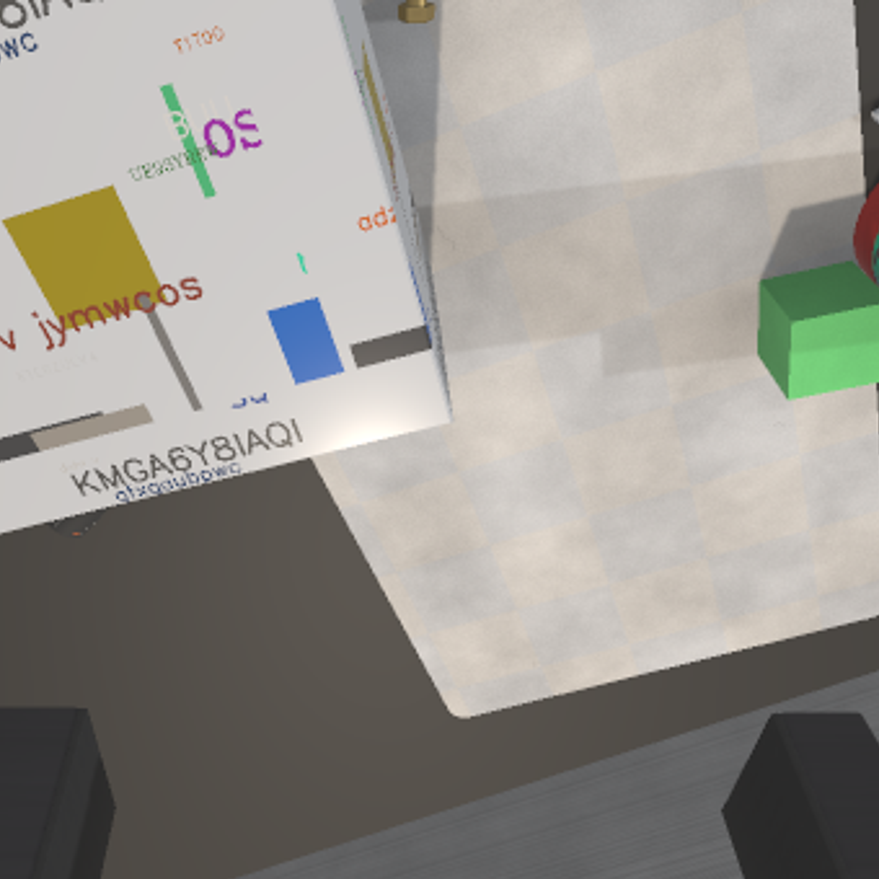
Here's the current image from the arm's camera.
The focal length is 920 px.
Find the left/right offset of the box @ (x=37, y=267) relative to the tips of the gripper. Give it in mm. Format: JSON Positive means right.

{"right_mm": -83}

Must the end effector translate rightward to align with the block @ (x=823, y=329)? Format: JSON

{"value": true}

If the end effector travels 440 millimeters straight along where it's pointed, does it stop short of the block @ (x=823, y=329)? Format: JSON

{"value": false}

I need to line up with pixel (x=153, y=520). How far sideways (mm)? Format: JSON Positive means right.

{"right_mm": -95}

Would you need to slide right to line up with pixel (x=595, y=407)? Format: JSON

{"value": true}

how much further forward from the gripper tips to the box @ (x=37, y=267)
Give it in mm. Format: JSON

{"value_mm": 137}

